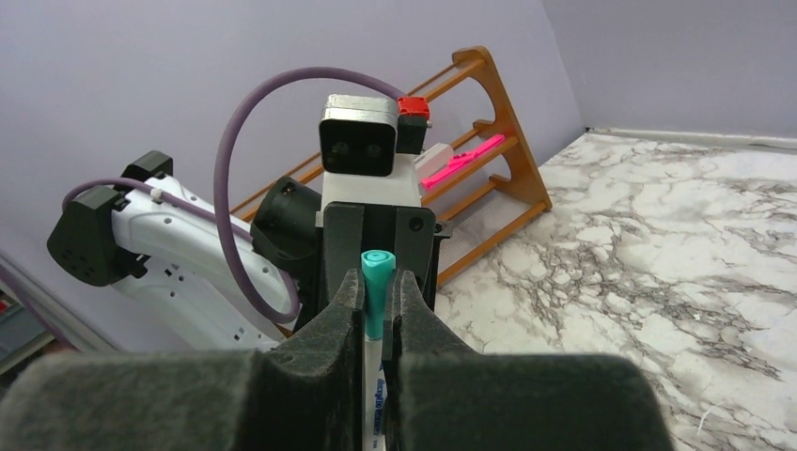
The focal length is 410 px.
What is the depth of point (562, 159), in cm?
84.7
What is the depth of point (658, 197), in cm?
61.6
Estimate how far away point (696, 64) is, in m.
0.632
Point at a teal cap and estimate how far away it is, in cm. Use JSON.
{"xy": [377, 258], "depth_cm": 13.9}
